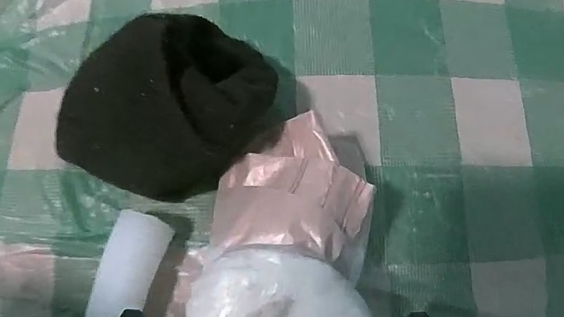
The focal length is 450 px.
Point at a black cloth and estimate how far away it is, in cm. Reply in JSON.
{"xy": [166, 103], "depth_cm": 11.3}
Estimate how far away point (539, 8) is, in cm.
14.9
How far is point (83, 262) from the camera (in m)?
0.15
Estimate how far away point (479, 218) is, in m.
0.14
